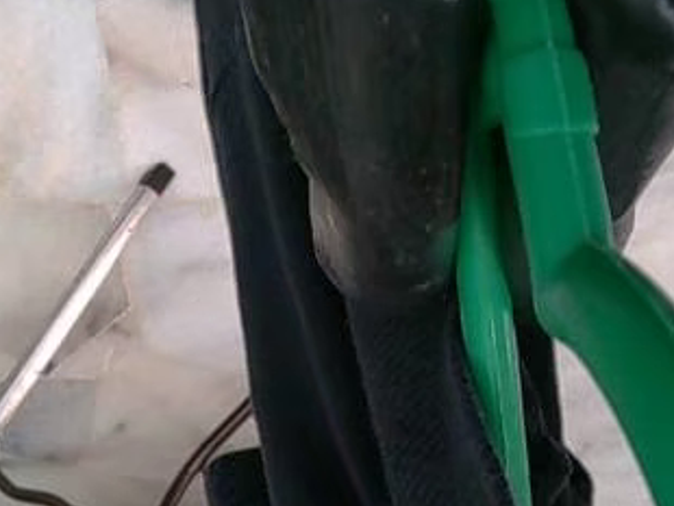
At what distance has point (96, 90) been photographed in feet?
3.05

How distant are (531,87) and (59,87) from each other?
93.6 centimetres

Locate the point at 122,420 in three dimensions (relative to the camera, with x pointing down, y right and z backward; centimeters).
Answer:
(25.2, -32.0, -127.8)

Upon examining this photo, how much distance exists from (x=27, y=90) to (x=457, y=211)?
93.9 cm

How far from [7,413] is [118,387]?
0.35 m

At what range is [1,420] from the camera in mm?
877

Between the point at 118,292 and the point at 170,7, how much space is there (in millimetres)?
393

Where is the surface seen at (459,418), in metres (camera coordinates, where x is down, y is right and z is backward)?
(0.015, 0.011, -0.074)

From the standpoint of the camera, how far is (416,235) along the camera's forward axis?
0.07 m

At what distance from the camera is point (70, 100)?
94.0 cm

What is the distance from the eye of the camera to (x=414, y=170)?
0.215 feet

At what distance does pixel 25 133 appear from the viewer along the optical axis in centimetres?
96.6

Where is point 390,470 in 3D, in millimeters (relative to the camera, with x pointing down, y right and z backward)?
(20, 5, -77)

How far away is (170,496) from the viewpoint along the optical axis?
3.635 feet

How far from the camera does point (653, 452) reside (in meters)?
0.06

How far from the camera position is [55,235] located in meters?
1.06
